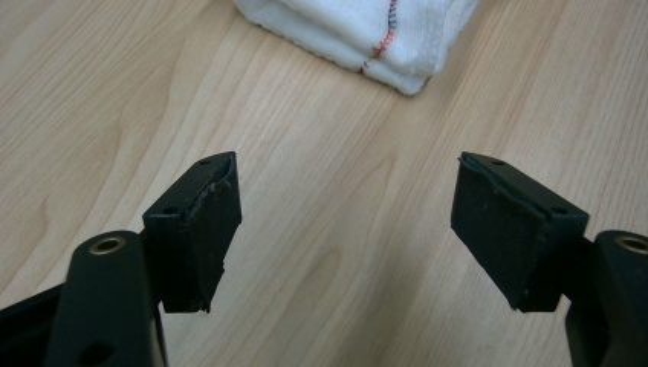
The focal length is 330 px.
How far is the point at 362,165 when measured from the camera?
0.149m

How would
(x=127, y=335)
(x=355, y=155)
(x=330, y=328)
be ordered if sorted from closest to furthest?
(x=127, y=335) → (x=330, y=328) → (x=355, y=155)

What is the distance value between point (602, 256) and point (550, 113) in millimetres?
111

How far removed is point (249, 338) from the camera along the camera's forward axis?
0.415 ft

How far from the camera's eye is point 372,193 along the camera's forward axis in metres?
0.144

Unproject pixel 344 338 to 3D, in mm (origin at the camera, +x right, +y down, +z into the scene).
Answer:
(8, 59, 124)

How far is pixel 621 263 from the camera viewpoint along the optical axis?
0.200 ft

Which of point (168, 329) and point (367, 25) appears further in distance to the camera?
point (367, 25)

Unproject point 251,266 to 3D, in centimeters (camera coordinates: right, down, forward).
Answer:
(-2.9, 3.5, 13.7)

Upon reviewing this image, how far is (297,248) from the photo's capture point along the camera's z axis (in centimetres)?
13.8

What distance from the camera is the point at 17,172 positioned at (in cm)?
16.3

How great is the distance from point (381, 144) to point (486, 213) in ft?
0.244

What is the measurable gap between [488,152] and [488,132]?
0.010 metres

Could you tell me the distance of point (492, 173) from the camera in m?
0.083

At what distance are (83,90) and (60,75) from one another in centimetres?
2.0

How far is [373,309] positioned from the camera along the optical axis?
0.127 m

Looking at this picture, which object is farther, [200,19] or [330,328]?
[200,19]
